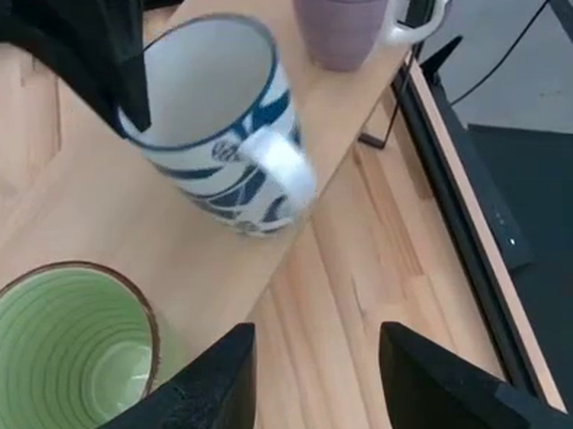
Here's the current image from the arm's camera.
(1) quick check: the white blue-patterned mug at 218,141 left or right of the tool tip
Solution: left
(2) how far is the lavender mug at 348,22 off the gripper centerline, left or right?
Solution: right: 1.5 inches
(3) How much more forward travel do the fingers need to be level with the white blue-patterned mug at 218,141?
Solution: approx. 4.8 inches
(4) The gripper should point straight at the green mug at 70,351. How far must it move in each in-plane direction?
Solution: left: 4.9 inches, down: 3.3 inches
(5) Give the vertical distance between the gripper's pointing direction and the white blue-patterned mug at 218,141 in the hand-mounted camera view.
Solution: up: 1.2 inches
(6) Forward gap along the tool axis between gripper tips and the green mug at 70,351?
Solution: approx. 5.2 inches
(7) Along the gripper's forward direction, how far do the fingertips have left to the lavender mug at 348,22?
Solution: approx. 10.3 inches
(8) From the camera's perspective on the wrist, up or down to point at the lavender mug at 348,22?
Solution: up
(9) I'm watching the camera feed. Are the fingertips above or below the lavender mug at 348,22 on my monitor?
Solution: below
